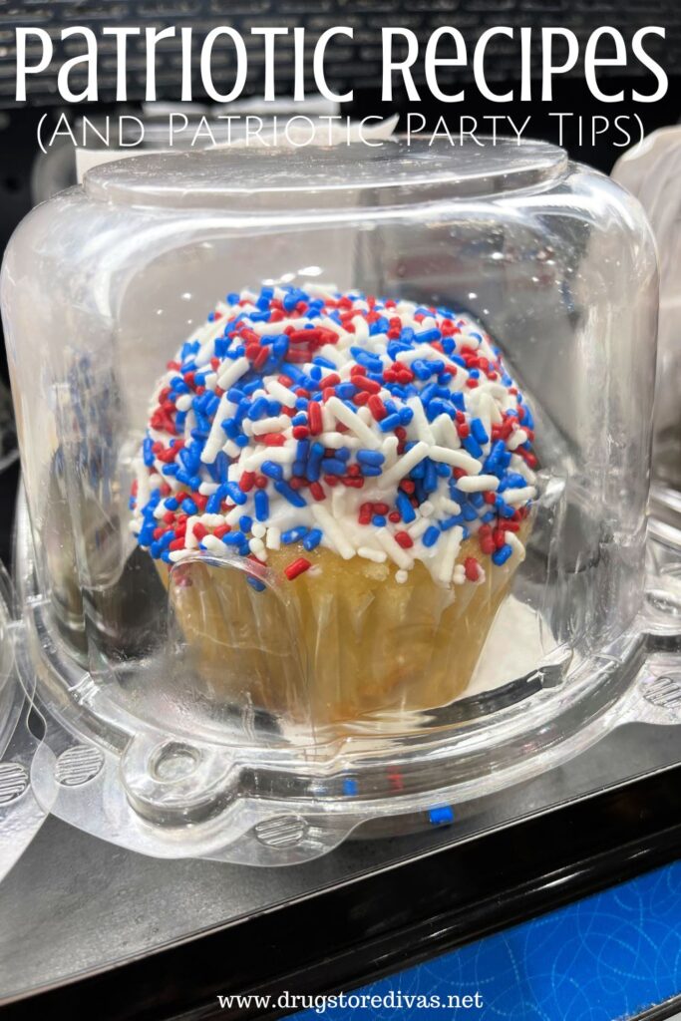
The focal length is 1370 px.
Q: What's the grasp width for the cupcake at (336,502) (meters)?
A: 0.074
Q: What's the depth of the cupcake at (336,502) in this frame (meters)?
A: 0.243
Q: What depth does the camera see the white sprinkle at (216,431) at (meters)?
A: 0.249
